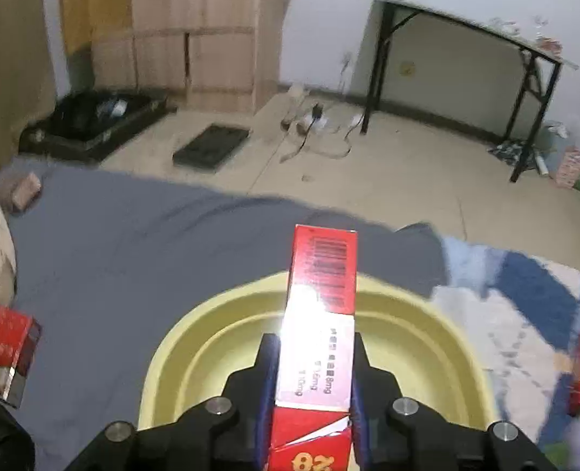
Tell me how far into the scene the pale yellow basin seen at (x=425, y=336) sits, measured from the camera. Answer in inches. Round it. 10 in.
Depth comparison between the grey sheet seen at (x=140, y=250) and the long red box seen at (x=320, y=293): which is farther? The grey sheet.
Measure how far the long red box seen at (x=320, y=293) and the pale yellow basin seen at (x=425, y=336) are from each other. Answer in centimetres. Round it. 19 cm.
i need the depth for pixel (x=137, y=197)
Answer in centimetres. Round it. 40 cm.
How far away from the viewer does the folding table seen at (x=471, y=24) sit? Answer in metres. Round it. 1.10 m.
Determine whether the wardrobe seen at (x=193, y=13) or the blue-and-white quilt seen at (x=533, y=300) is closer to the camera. The blue-and-white quilt.
